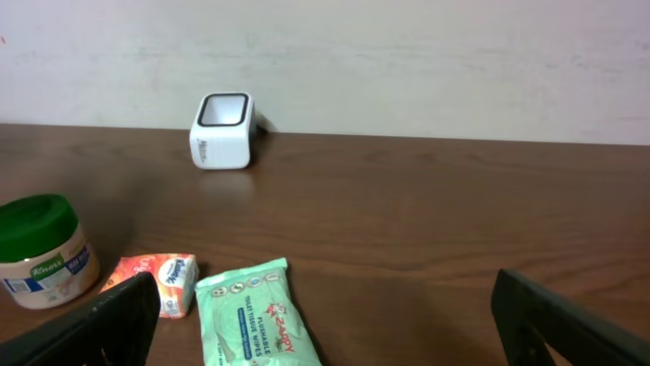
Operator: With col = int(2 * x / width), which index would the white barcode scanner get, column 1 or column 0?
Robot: column 0
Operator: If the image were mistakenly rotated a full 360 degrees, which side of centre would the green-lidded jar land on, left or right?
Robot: left
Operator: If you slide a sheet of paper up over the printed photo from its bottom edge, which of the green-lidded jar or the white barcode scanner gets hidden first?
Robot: the green-lidded jar
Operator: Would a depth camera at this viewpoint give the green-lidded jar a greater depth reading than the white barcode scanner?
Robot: no
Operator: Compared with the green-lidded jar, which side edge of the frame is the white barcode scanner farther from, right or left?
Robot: left
